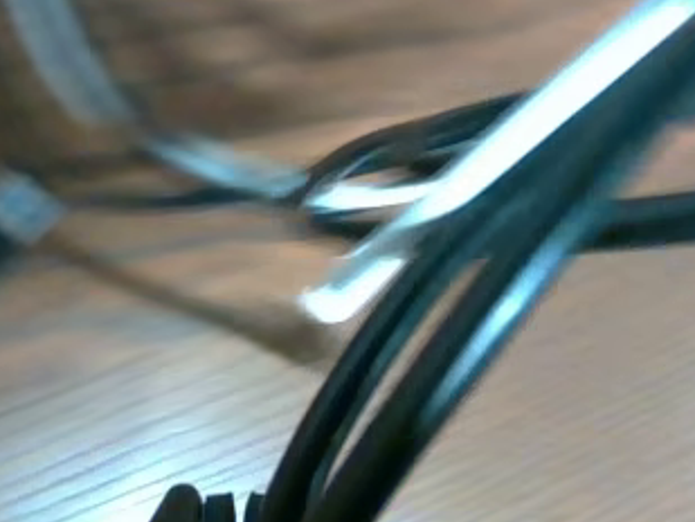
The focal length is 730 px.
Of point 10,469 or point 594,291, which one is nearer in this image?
point 10,469

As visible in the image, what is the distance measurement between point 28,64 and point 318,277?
90 mm

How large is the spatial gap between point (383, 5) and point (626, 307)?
11.6cm

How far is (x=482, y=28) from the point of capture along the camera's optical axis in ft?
0.711

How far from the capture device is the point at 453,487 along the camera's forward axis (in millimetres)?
210

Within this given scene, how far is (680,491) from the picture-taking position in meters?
0.242

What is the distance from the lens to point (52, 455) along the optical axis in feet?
0.548

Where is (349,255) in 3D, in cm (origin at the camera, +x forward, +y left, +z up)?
(19.8, 0.0, 0.2)

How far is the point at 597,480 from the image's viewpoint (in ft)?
0.753

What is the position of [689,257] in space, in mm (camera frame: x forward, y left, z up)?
(245, -105, 1)

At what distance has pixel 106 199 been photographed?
0.173m

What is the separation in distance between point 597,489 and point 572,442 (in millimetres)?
17

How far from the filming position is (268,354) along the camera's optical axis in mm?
189

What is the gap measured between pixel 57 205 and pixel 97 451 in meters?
0.061

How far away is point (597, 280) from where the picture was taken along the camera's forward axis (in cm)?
23.1

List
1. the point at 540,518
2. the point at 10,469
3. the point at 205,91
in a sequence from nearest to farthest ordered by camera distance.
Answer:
the point at 10,469 → the point at 205,91 → the point at 540,518

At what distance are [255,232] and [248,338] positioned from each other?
1.08 inches

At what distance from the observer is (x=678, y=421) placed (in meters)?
0.242

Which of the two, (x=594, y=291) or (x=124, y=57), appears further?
(x=594, y=291)

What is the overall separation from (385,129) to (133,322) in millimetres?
86

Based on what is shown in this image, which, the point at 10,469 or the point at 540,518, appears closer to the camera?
the point at 10,469

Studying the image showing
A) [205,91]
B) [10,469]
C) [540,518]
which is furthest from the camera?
[540,518]

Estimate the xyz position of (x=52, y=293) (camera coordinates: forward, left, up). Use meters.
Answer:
(0.168, 0.071, -0.008)
